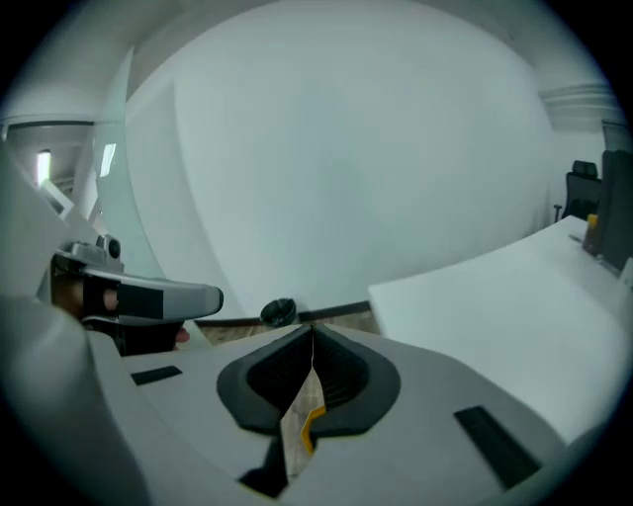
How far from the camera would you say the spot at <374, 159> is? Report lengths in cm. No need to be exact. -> About 72 cm.
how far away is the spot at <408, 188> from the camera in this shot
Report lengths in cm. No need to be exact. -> About 77 cm.
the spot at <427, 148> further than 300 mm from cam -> Yes.
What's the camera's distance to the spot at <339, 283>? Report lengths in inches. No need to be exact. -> About 40 in.
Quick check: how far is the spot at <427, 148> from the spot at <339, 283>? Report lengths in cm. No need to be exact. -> About 104 cm.
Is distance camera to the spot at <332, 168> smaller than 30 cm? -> No.
